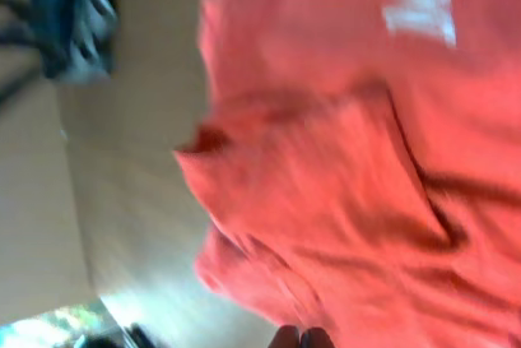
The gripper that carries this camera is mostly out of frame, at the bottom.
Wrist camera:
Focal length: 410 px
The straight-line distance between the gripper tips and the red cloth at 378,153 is 0.137 m.
